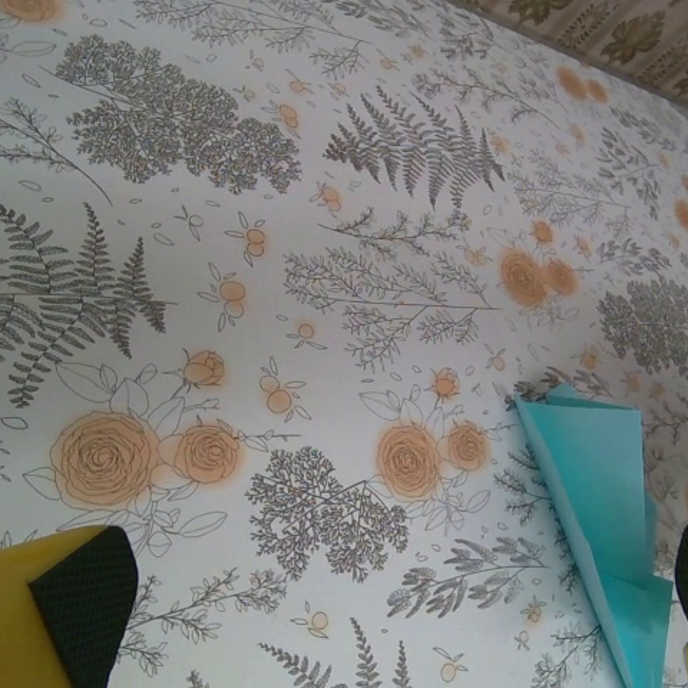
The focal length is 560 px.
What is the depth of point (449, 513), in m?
0.304
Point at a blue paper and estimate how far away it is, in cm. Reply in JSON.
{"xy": [586, 443], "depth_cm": 31.6}
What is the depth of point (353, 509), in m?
0.277
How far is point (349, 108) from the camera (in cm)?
37.7
